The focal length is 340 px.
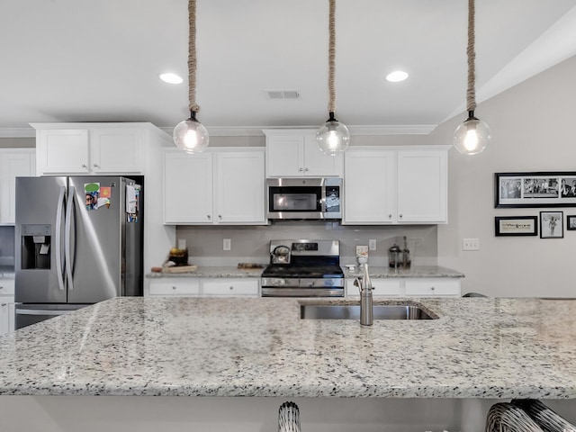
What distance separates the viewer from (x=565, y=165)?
3.57 m

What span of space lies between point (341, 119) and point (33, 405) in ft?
9.98

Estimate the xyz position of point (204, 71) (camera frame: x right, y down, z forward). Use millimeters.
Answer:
(-566, -981, 2309)

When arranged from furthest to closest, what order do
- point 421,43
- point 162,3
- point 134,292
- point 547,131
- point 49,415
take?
point 547,131 > point 134,292 > point 421,43 > point 162,3 > point 49,415

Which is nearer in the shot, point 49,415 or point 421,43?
point 49,415

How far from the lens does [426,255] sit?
11.9 ft

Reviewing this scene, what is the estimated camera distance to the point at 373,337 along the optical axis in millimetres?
1213

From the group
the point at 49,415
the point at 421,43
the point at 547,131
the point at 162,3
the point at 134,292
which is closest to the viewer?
the point at 49,415

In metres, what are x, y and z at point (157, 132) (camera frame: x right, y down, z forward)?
(-1.29, -0.82, 3.35)

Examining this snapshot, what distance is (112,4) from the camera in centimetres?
162

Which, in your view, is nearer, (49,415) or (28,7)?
(49,415)

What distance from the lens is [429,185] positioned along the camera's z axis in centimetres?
330

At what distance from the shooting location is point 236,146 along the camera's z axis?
12.3 feet

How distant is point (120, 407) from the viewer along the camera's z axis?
1115 millimetres

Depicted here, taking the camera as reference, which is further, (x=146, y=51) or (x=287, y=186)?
(x=287, y=186)

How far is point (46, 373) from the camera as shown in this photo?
923 mm

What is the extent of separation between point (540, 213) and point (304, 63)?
307 cm

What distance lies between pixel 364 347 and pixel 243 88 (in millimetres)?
2133

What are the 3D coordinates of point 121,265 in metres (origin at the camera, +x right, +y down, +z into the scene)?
(-1.38, 0.41, 2.81)

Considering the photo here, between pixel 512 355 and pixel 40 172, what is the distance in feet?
12.3

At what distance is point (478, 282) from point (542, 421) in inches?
122

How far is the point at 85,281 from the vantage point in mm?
2793

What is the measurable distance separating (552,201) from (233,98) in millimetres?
3402
